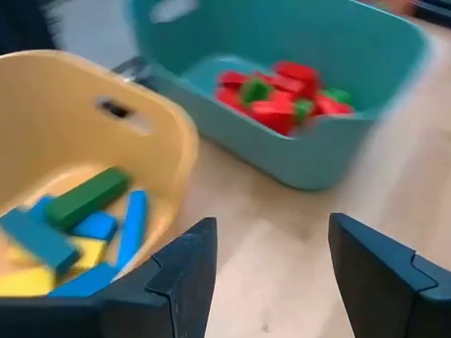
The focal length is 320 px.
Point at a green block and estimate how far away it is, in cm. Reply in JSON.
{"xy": [89, 197], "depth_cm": 28.0}
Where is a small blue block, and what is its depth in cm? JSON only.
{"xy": [95, 279], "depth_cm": 24.0}
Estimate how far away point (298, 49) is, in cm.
40.4
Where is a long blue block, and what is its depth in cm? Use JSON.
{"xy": [33, 235], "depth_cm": 25.4}
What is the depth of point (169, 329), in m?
0.061
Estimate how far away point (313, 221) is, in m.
0.307
